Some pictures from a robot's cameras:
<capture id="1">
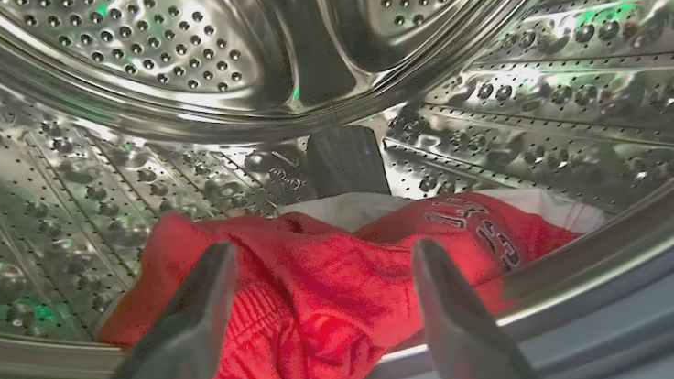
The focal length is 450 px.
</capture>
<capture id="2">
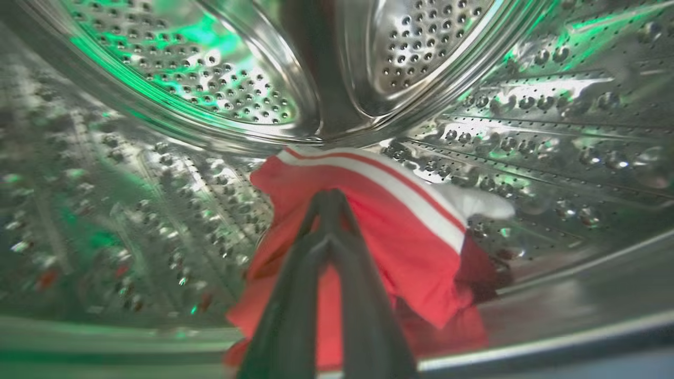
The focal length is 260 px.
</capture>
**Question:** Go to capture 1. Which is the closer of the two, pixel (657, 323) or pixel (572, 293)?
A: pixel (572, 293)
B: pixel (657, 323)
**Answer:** B

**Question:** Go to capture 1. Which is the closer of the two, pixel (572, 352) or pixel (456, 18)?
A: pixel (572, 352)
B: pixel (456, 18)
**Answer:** A

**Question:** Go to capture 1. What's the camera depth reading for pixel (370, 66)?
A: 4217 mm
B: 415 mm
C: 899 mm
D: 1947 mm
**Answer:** B

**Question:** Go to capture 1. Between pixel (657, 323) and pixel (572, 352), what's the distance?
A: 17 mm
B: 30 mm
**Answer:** B

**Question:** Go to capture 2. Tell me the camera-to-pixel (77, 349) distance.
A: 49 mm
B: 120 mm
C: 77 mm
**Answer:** B

